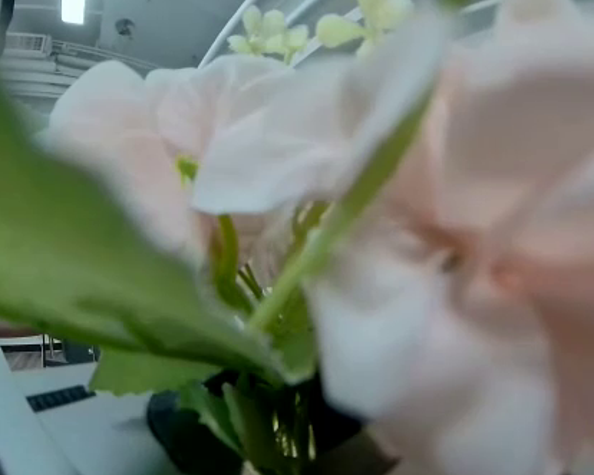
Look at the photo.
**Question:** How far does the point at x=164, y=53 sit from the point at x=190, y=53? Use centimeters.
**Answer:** That's roughly 28.0 cm.

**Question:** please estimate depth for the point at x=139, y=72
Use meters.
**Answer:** The camera is 1.647 m from the point at x=139, y=72.

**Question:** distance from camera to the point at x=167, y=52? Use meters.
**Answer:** 1.605 m or so.

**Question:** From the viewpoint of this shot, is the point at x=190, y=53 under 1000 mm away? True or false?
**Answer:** false

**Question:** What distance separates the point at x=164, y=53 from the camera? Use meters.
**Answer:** Approximately 1.602 m.

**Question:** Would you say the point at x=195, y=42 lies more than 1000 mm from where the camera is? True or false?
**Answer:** true

